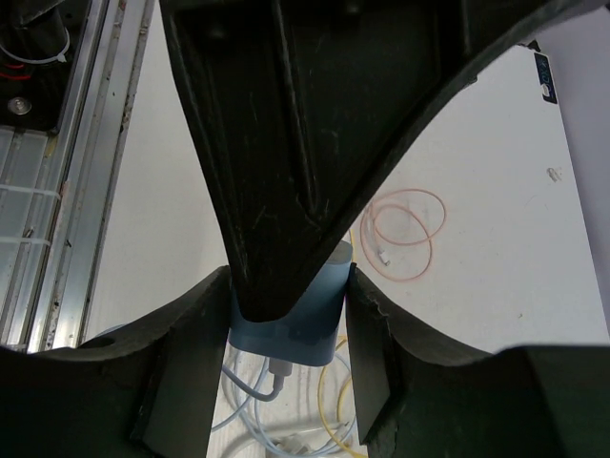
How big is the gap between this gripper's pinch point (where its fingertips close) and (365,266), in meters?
0.317

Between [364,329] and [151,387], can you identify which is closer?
[151,387]

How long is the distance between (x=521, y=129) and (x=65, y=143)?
0.667m

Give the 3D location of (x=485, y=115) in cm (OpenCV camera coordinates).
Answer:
(29.4, -19.4, 60.5)

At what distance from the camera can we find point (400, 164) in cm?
51.9

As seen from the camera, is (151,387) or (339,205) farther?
(339,205)

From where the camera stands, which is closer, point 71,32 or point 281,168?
point 281,168

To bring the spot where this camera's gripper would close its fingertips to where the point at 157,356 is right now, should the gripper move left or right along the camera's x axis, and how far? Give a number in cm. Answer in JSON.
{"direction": "left", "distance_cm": 2.2}

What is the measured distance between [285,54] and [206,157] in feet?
0.099

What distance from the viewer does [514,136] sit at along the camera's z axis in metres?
0.613

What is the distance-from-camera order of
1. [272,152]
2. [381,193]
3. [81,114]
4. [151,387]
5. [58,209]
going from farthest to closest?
[381,193]
[81,114]
[58,209]
[272,152]
[151,387]

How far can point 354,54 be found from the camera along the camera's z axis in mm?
85

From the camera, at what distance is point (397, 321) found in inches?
3.61

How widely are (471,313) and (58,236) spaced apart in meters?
0.487

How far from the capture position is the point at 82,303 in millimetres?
353

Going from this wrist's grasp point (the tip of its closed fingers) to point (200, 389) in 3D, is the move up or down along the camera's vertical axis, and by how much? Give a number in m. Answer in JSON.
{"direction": "down", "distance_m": 0.025}

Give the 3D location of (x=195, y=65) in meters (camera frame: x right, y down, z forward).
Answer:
(-0.025, -0.038, 0.083)

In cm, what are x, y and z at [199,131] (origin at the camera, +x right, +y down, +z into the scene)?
(-2.5, -2.4, 8.8)

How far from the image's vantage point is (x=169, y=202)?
402 mm

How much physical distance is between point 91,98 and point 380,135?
437 millimetres

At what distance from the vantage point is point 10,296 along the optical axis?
1.100 ft

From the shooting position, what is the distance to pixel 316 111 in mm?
89

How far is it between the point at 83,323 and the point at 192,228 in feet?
0.448

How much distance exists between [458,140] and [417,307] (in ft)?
0.901

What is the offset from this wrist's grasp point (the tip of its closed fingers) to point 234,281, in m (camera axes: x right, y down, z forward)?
(-0.013, -0.004, -0.044)

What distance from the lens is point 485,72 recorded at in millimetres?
638

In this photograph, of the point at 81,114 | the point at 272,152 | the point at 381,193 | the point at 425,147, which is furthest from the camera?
the point at 425,147
